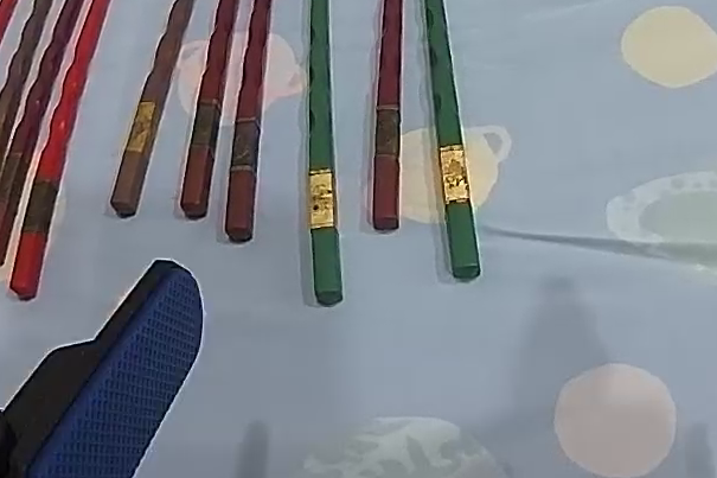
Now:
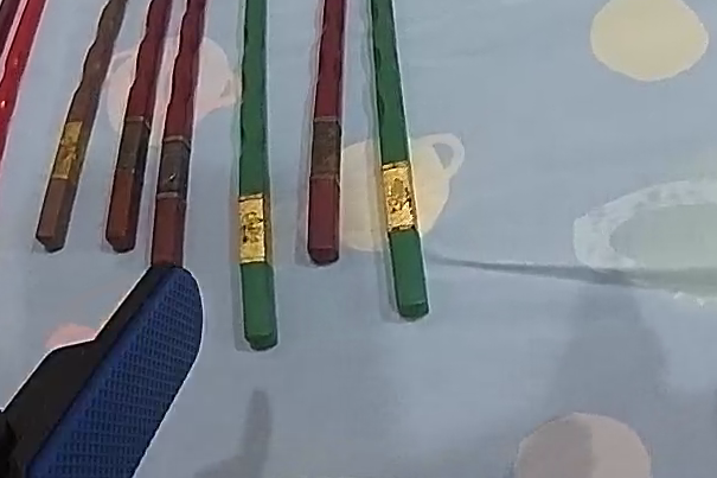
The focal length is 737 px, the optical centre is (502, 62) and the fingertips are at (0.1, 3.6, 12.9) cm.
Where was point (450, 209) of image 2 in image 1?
[499, 189]
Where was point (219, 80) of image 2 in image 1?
[286, 71]
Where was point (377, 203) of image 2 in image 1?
[434, 181]
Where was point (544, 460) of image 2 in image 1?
[582, 405]
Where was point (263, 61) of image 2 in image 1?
[327, 56]
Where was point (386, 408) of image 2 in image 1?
[441, 357]
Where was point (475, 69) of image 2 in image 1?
[520, 72]
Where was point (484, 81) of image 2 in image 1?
[527, 83]
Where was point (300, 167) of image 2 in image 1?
[363, 148]
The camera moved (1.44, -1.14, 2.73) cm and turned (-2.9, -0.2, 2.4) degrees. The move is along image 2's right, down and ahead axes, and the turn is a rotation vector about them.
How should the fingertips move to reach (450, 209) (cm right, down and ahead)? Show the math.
In image 1: (499, 189)
Lens distortion: small
Without the rotation = (499, 189) rotated by (2.9, 0.2, -2.4) degrees = (506, 151)
Shift in y = 151 - 209 = -58 px
Pixels from centre = 151 - 62 = 89 px
Depth = (focal length · move down - pixels from centre · move ahead) / shift = (737 · (-1.14) - 89 · 2.73) / (-58) = (-840.18 - 242.97) / (-58) = -1083.15 / (-58) = 18.7 cm
Right of the camera = (x - centre x) · depth / focal length = (450 - 502) · 18.7 / 737 = -1.3 cm
Down from the camera = (y - centre y) · depth / focal length = (209 - 62) · 18.7 / 737 = 3.7 cm
From the fingertips = (right, down, depth) - fingertips = (-1.3, 3.7, 18.7) - (0.1, 3.6, 12.9) = (-1.4, 0.1, 5.8) cm
Between the fingers? no
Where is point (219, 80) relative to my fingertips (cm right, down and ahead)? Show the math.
In image 1: (286, 71)
Lens distortion: too large to triangulate
Estimated depth ≈ 21.1 cm
Right of the camera ≈ -8.5 cm
Down from the camera ≈ 0.5 cm
From the fingertips = (right, down, depth) - fingertips = (-8.5, 0.5, 21.1) - (0.1, 3.6, 12.9) = (-8.6, -3.1, 8.2) cm
Between the fingers? no
